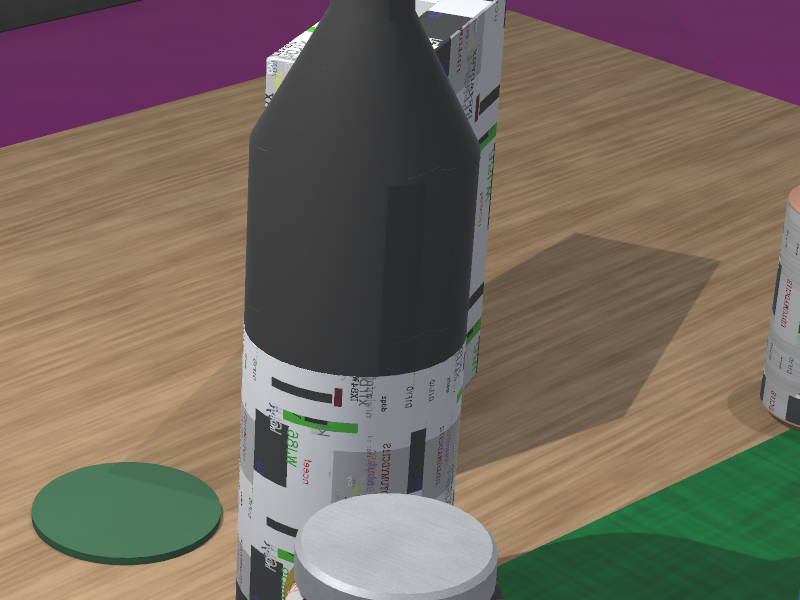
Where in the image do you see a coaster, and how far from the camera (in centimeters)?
(126, 513), 102.1 centimeters

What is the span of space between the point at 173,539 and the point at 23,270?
0.317m

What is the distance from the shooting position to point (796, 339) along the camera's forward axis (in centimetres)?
112.0

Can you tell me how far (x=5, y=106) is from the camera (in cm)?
328.9

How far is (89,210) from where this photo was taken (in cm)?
135.5

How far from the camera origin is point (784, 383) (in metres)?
1.134

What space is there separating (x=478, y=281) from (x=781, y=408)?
0.171 meters

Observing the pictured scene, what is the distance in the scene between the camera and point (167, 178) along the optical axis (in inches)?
55.52

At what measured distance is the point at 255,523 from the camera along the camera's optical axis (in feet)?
2.866

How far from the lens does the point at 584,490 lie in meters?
1.073

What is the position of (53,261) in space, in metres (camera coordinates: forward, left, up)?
(1.283, 0.203, 0.023)

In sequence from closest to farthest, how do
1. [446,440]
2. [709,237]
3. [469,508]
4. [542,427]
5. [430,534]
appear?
[430,534], [446,440], [469,508], [542,427], [709,237]

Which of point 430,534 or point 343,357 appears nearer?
point 430,534

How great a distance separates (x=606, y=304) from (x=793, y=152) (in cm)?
30.9

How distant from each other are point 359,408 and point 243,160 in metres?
0.636

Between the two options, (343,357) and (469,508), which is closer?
(343,357)

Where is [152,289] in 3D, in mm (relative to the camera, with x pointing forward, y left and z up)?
(1256, 142, 6)

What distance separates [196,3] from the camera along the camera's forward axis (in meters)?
3.805
